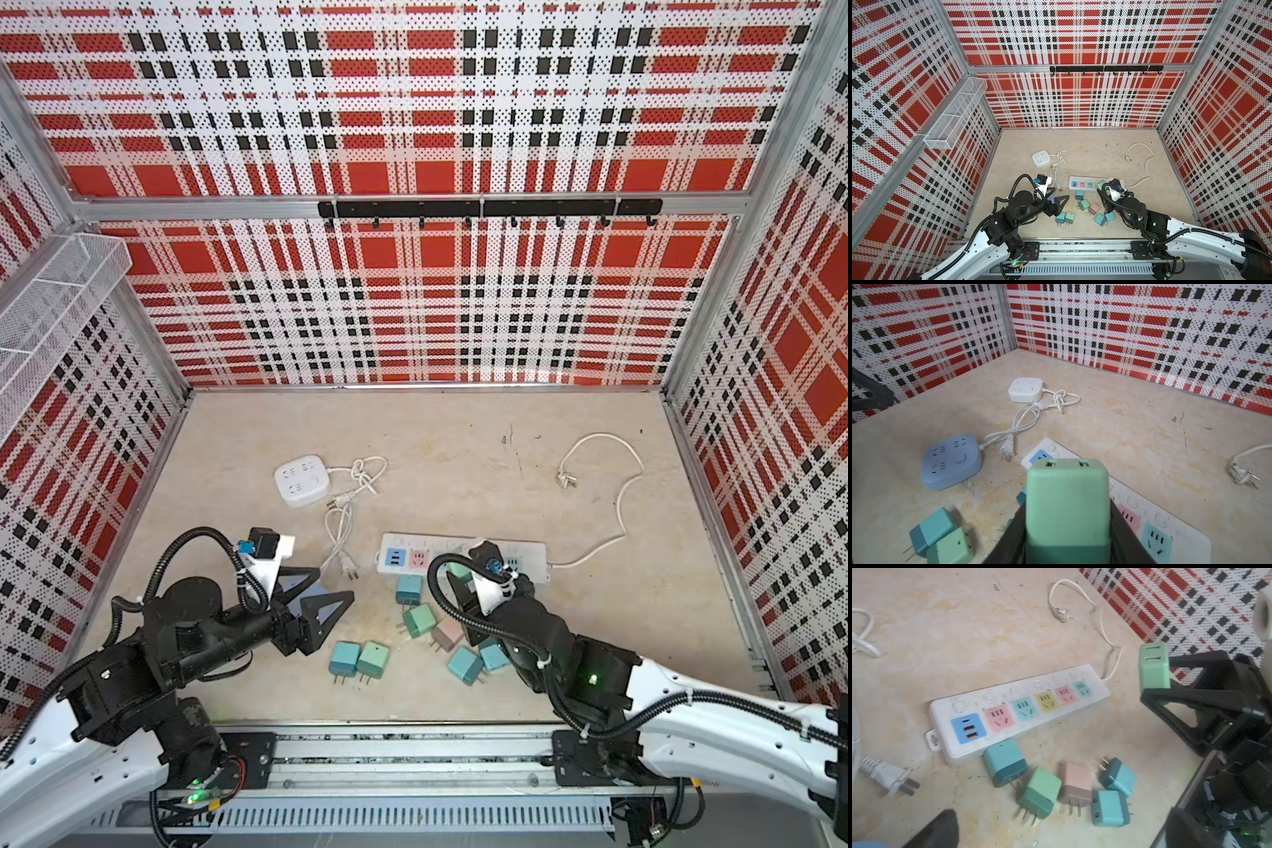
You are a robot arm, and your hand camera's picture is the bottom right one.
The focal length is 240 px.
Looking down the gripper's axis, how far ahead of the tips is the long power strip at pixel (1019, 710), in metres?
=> 0.231
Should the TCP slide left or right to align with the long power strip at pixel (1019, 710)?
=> left
